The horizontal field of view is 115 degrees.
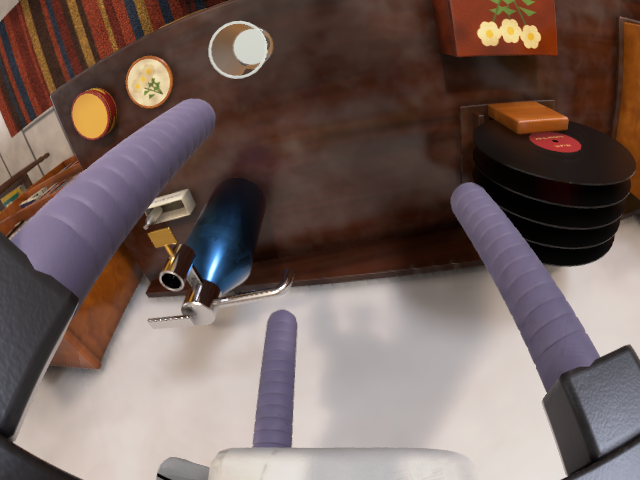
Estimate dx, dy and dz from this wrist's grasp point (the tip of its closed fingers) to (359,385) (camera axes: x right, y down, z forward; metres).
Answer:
(0.055, 0.208, 0.263)

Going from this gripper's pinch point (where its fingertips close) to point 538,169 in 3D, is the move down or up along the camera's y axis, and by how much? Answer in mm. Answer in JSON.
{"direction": "up", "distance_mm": 71}

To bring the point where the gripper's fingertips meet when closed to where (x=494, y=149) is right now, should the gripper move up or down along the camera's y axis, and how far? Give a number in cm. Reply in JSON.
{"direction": "up", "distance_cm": 10.7}

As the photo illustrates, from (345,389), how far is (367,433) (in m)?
0.073

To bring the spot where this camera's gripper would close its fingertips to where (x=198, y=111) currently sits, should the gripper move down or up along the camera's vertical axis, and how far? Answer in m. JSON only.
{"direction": "up", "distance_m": 0.033}

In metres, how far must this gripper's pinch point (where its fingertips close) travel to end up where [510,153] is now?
0.326

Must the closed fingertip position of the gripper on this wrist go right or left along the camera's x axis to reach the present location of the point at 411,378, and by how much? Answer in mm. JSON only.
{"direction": "right", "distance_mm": 125}

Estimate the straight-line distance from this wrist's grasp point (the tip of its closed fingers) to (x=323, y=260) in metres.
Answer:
0.463

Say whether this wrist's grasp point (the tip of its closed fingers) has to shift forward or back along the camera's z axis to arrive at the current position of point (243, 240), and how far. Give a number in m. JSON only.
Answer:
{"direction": "forward", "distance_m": 0.275}

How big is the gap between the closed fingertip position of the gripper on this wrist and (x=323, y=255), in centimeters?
47.4

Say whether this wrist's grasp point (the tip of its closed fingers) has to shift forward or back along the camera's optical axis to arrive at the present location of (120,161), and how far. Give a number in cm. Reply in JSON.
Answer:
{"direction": "back", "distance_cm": 8.5}

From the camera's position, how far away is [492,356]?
38.1 cm

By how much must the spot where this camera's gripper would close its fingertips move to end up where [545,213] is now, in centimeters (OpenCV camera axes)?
(27.9, -2.3, 18.5)

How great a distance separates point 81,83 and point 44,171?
154.4 cm

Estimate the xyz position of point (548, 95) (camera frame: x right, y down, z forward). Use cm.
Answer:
(40.7, -25.7, 42.6)

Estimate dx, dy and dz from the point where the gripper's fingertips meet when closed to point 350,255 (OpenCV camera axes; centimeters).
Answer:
(5.8, 3.8, 45.5)

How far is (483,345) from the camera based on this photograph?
400 mm

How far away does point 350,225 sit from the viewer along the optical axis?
0.593 m

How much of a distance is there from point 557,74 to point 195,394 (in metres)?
0.816

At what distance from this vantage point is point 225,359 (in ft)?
1.591
